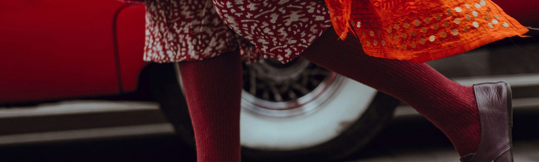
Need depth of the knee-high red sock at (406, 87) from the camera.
about 119.1 centimetres
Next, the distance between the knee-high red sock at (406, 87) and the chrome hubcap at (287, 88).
about 71.4 centimetres
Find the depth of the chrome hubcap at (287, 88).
about 187.9 centimetres
